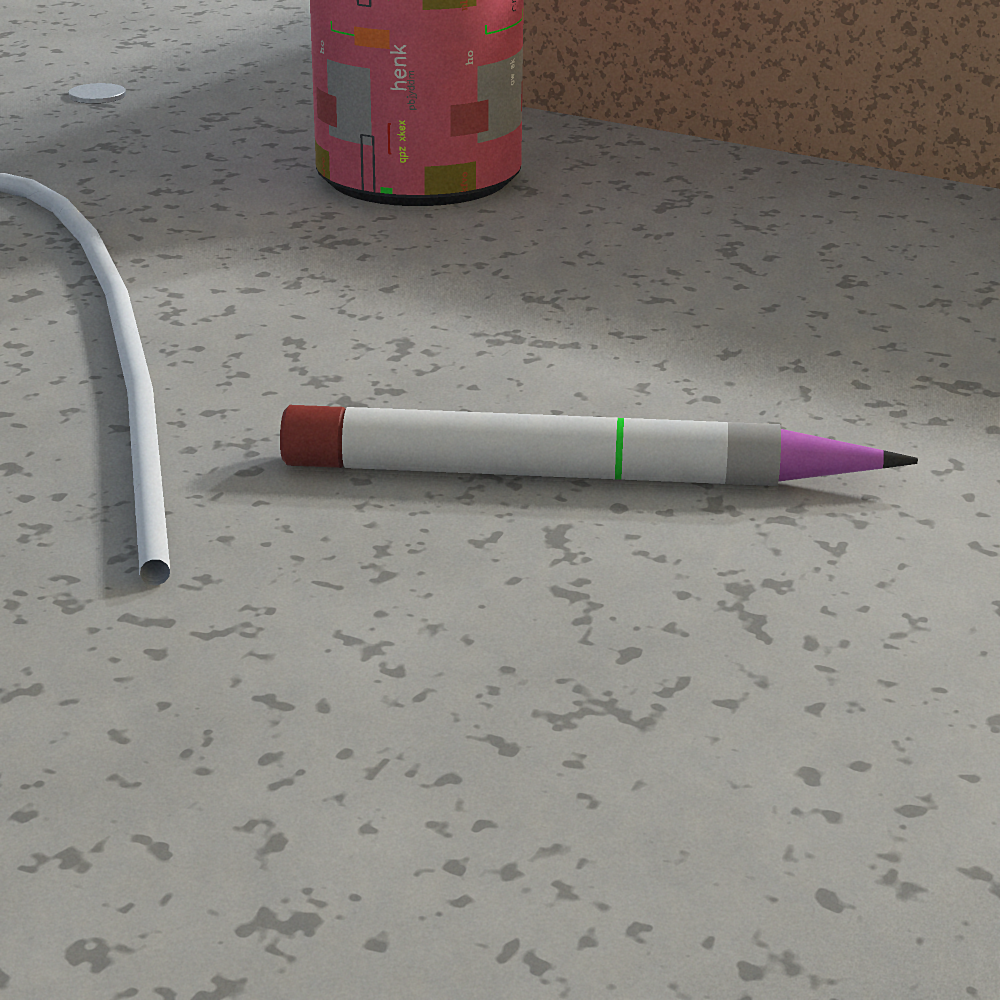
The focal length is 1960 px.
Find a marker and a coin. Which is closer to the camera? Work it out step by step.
Marker: at (566, 446), depth ~ 43.3 cm
Coin: at (97, 93), depth ~ 71.3 cm
Depths: 43.3 < 71.3
Closer: marker
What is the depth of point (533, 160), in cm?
65.2
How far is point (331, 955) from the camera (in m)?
0.296
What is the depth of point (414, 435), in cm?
43.5
